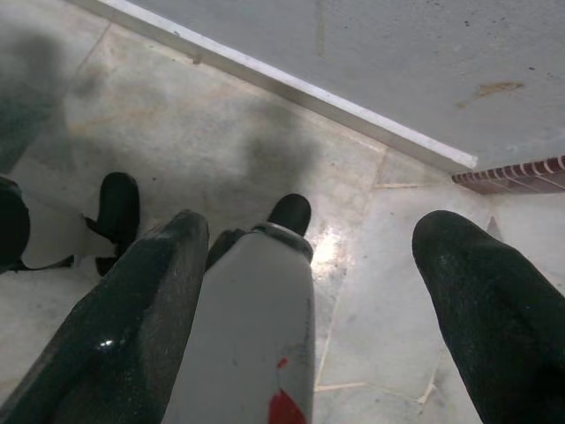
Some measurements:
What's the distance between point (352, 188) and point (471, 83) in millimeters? ~313 mm.
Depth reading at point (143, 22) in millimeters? ~543 mm.
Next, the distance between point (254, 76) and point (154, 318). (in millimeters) ~538 mm.
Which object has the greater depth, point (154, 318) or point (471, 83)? Point (471, 83).
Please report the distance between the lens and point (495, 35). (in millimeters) ~242 mm.
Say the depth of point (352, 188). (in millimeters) ~615 mm.
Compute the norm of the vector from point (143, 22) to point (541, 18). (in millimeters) ~525 mm.
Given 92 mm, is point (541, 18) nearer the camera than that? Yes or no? No.
